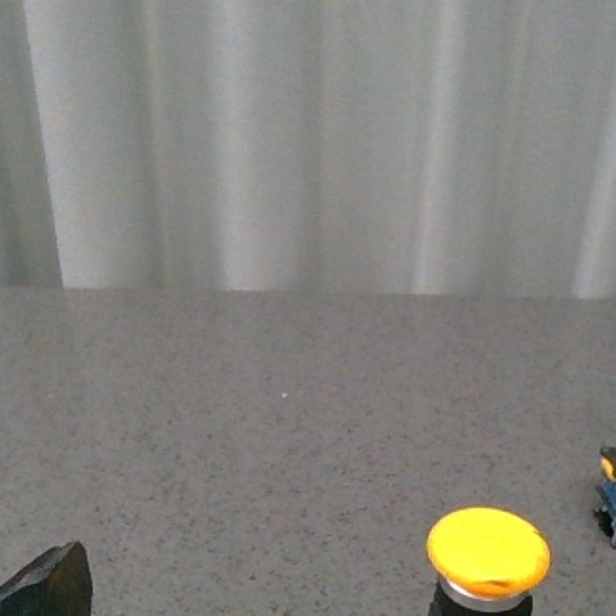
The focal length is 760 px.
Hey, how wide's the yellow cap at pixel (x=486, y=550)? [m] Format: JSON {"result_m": 0.038}
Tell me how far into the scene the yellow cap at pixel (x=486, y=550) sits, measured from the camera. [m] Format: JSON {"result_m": 0.238}
